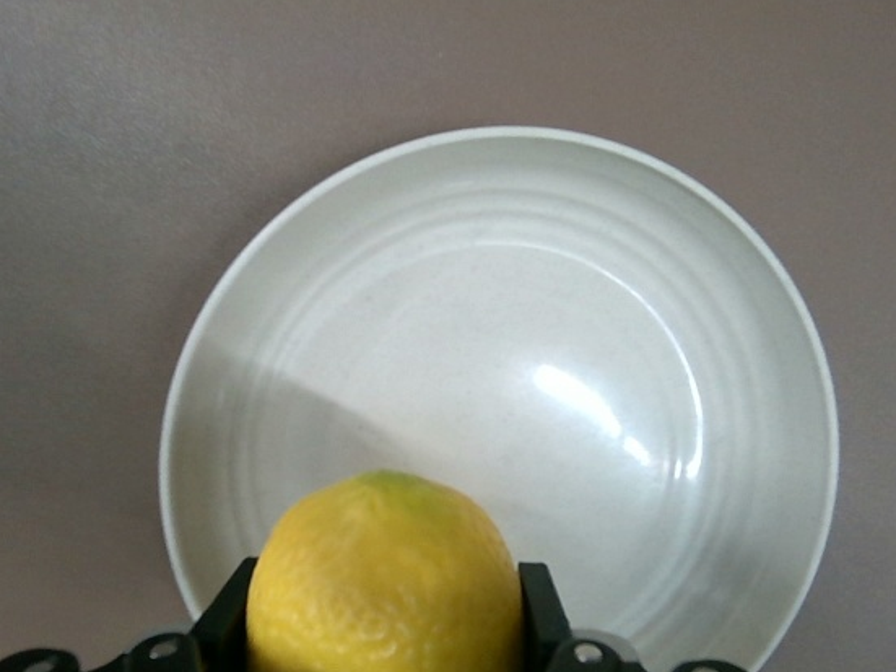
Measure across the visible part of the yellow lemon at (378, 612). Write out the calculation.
Physical size ≈ 5.7 cm
Endpoints: (246, 612), (522, 612)
Size in the image = 522 - 246 = 276 px
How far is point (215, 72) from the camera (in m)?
0.18
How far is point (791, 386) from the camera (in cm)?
19.2
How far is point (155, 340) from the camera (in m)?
0.19
